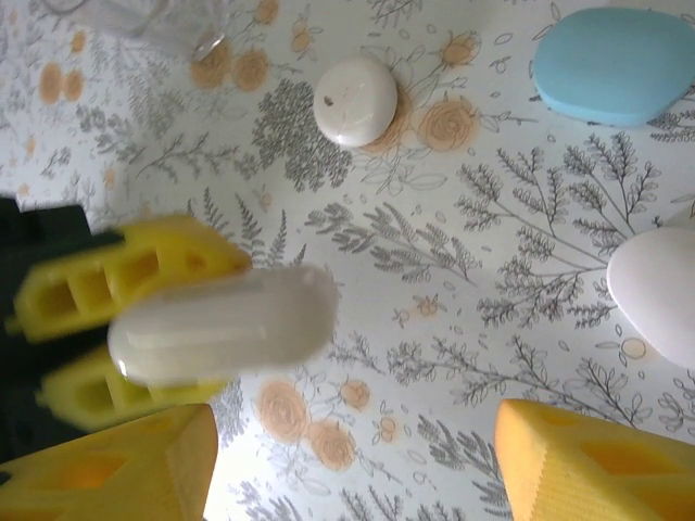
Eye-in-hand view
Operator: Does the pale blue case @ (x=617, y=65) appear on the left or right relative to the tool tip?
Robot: right
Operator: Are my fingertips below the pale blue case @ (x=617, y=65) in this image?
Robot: yes
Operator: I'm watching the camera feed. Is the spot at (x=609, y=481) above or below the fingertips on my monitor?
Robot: below
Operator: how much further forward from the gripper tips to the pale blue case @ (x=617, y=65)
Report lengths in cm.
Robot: 11.2
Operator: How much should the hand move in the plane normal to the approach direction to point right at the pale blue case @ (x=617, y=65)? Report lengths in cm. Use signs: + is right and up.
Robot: [10.5, 7.1]
